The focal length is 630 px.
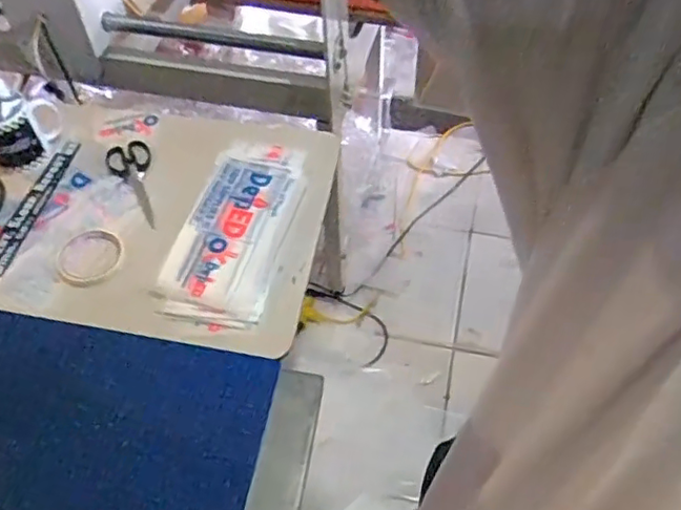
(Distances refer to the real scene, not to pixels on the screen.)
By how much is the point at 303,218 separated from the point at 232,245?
10.7cm

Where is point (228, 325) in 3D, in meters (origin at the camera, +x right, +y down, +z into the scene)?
(-0.141, 0.090, 0.795)

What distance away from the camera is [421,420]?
4.957 ft

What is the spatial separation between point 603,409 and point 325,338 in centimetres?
143.4

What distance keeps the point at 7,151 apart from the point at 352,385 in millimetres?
918

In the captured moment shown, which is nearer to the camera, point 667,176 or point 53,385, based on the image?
point 667,176

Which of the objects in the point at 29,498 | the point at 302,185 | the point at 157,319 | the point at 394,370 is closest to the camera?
the point at 29,498

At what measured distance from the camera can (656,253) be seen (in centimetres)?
20.8

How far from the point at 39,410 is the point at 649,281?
653 mm

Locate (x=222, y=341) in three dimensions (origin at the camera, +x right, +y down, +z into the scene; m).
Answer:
(-0.149, 0.109, 0.794)

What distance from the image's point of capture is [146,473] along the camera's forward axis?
27.03 inches

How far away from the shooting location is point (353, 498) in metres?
1.419

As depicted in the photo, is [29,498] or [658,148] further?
[29,498]

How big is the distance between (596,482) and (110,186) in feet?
2.729

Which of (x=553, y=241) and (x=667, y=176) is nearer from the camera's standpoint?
(x=667, y=176)

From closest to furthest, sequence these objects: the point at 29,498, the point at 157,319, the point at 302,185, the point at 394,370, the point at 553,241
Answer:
the point at 553,241 < the point at 29,498 < the point at 157,319 < the point at 302,185 < the point at 394,370

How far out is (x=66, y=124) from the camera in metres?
0.974

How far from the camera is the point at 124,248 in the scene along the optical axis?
881 millimetres

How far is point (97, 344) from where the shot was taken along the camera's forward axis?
689mm

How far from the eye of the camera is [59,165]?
0.939 m

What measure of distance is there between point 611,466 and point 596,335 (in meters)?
0.048

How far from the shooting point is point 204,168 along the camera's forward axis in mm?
941

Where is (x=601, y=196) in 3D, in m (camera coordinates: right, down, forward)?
(0.091, -0.020, 0.219)
